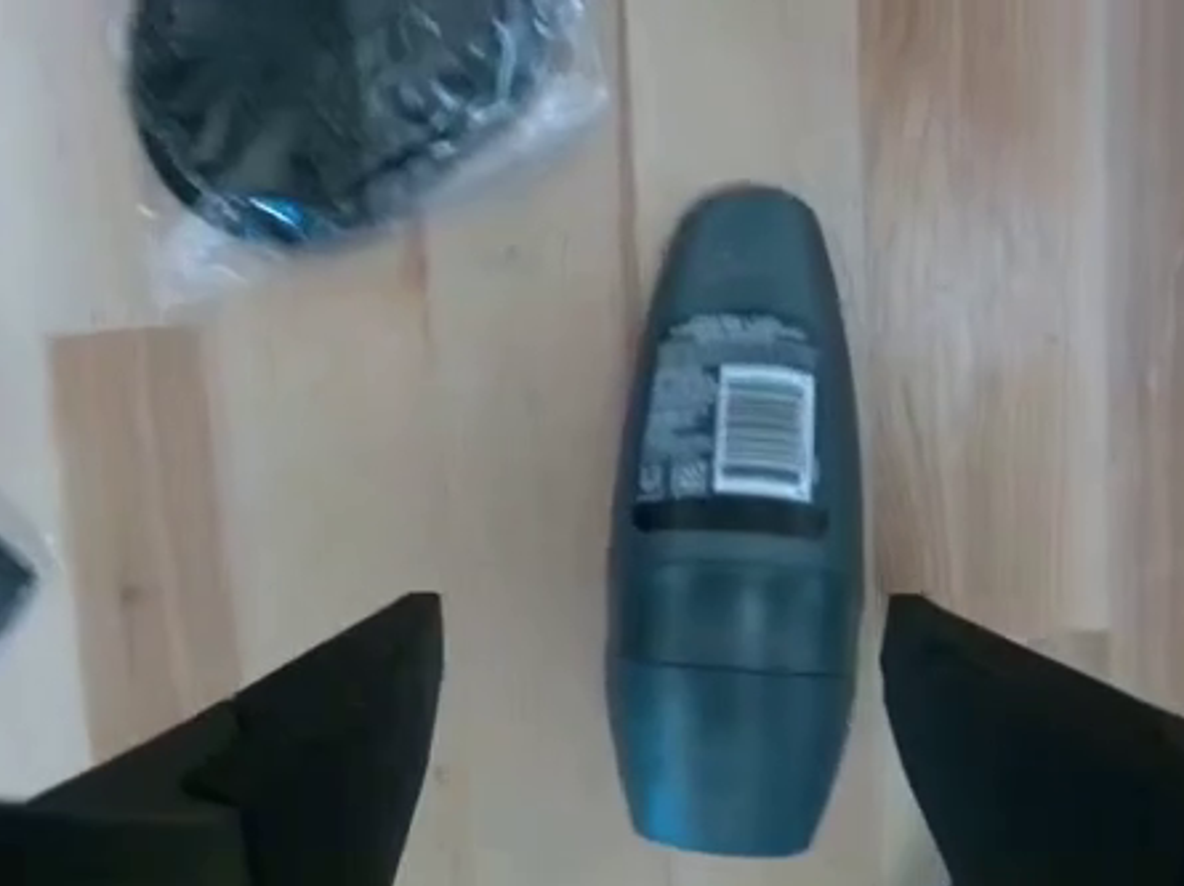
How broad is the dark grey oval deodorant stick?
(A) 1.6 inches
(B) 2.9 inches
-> A
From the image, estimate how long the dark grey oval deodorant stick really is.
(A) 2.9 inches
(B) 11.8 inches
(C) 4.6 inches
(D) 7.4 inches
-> C
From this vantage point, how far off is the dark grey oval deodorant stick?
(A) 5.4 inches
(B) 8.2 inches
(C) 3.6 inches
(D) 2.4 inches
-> A
